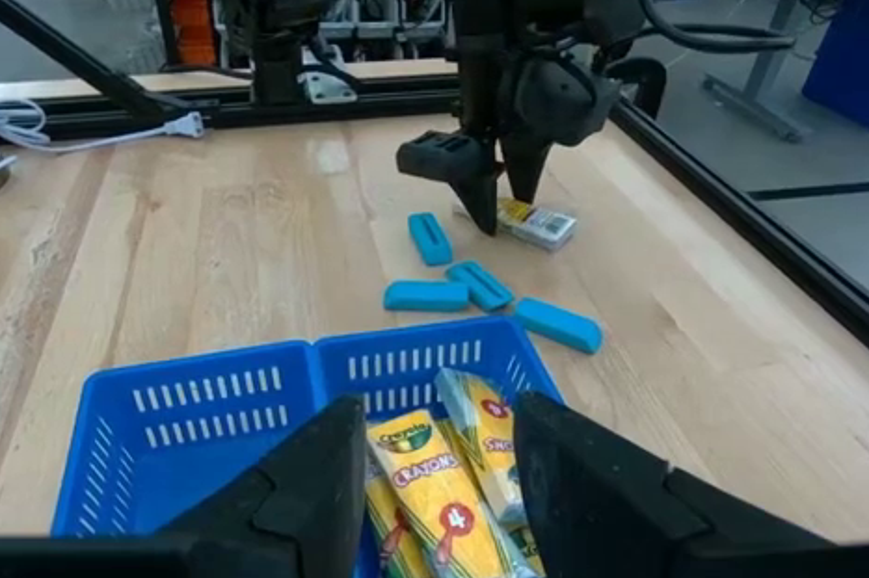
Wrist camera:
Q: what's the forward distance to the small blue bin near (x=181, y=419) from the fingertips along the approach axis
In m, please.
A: 0.186 metres.
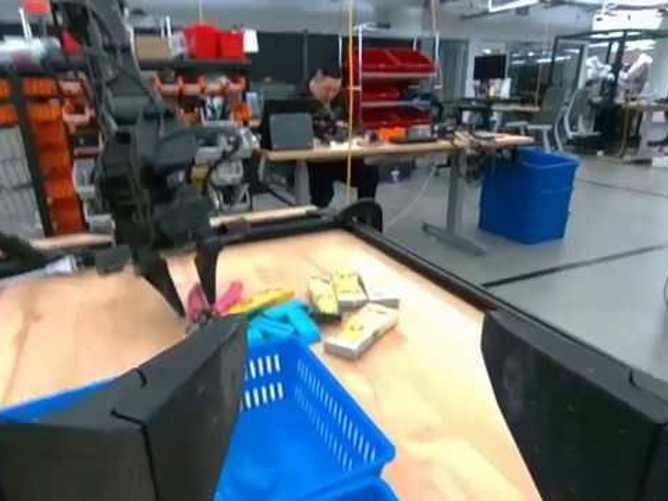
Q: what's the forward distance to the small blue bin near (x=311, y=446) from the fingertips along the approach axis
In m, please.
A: 0.167 metres.
